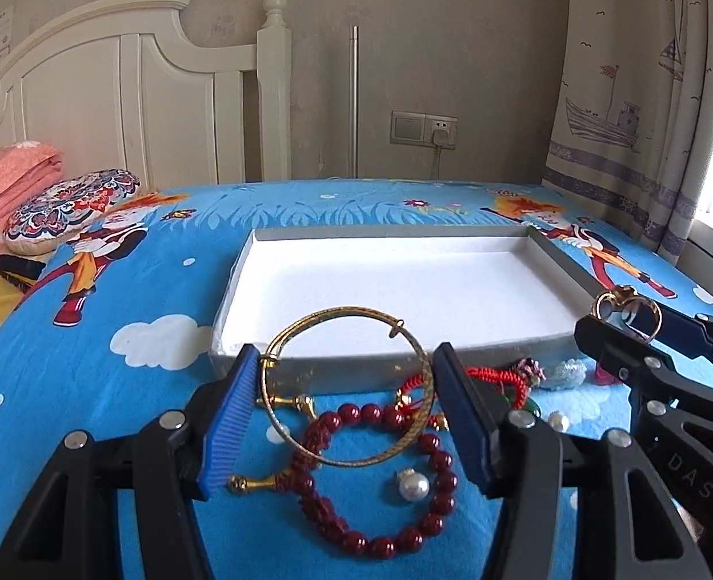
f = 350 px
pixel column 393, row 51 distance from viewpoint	723 mm
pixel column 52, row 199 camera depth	535 mm
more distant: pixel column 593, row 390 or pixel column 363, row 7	pixel column 363, row 7
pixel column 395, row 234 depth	327 mm
